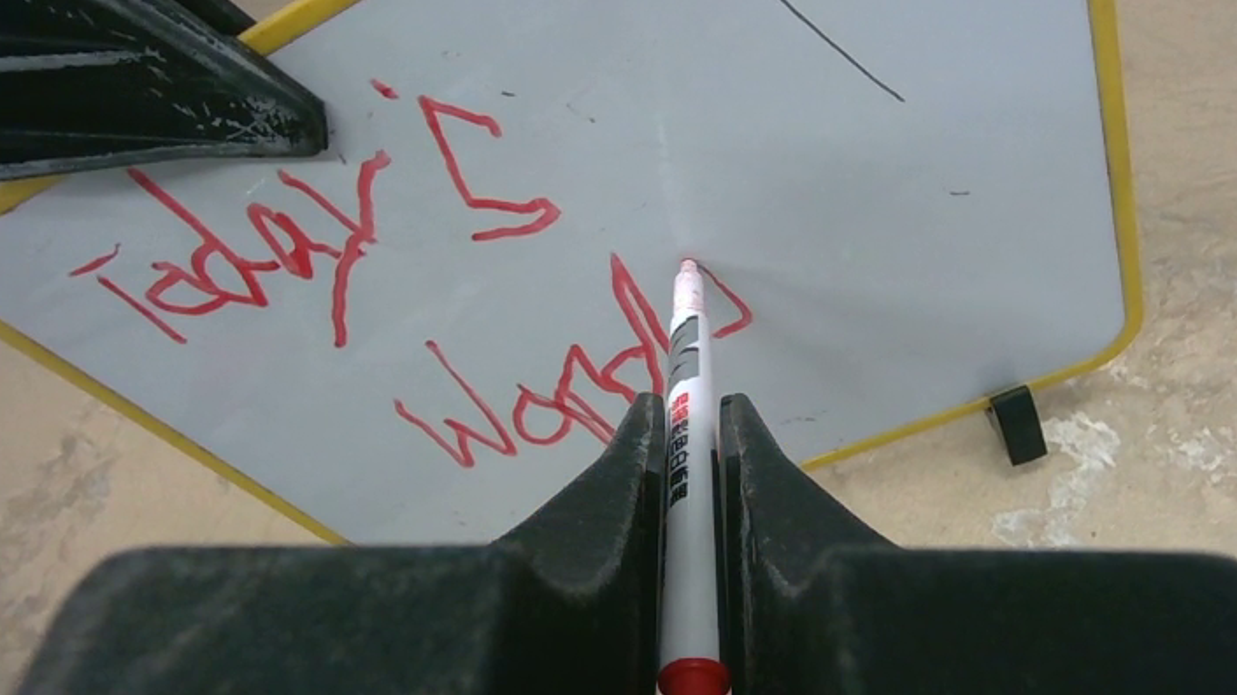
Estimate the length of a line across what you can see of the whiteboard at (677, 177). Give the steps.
True span ≈ 29.5 cm
Edge pixels: (29, 340), (1100, 71)
Span in pixels = √((1100 − 29)² + (340 − 71)²) = 1104 px
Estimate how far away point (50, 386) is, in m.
0.525
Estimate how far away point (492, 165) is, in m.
0.189
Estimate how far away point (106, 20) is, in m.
0.148
